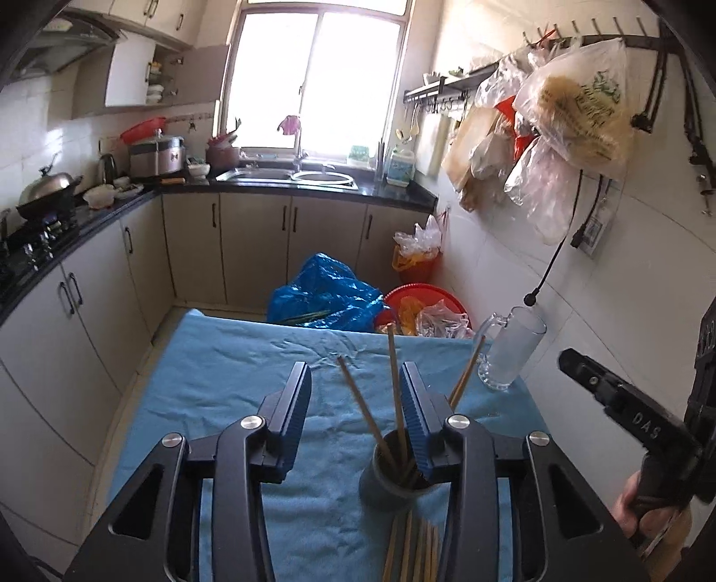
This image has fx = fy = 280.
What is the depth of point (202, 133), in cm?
137.1
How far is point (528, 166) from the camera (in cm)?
48.4
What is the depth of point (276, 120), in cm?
151.1
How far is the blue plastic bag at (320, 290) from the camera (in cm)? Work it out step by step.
True span ≈ 29.8 cm
Edges: (282, 286), (382, 298)
Span in the image = √((382 − 282)² + (298 − 286)²) = 101 px
Depth = focal length × true span ÷ span in the image = 280 × 29.8 ÷ 101 = 82.6 cm
